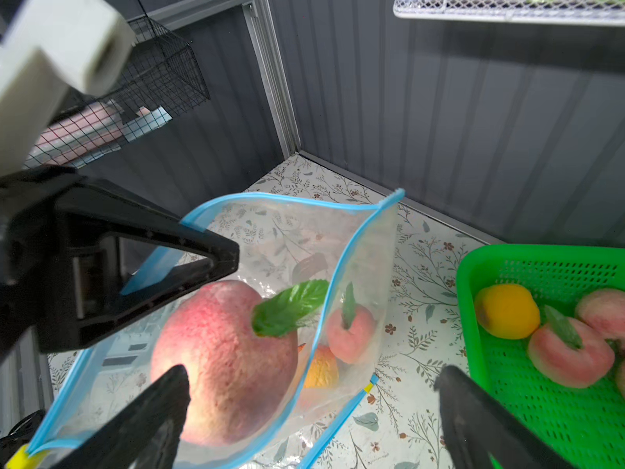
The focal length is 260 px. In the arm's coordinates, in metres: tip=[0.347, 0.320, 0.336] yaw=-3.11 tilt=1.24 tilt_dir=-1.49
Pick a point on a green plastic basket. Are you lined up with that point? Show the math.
Green plastic basket: pixel (465, 309)
Where the gripper would land, going straight down: (357, 467)
Offset right in the picture ≈ 0.151 m
Offset up in the picture ≈ 0.133 m
Picture right, in the arm's axes = (cos(yaw), sin(yaw)) = (cos(-3.11), sin(-3.11)) = (-1.000, -0.032)
Picture up, in the arm's axes = (-sin(yaw), cos(yaw)) = (0.032, -1.000)
Move = offset right × picture right + offset up × picture up = 0.151 × (-1.000, -0.032) + 0.133 × (0.032, -1.000) = (-0.147, -0.138) m
Goal = tip + move = (0.347, 0.320) + (-0.147, -0.138) = (0.200, 0.182) m
Length of the move = √((-0.147)² + (-0.138)²) = 0.202 m
Lined up (within 0.02 m)? 0.202 ≥ 0.02, so no
